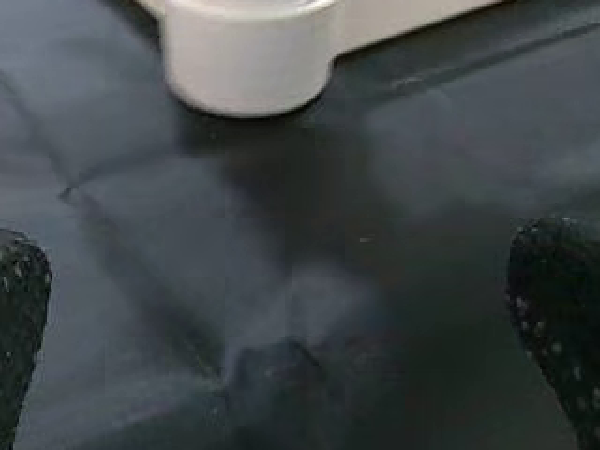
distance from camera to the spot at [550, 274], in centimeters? 9.5 centimeters
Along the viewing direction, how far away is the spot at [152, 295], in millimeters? 169 millimeters
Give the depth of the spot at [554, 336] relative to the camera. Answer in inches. 3.7 inches
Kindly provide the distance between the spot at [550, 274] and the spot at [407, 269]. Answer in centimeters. 8.5 centimeters
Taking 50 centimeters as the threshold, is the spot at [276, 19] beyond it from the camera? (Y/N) N
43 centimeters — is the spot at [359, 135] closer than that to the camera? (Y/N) Y
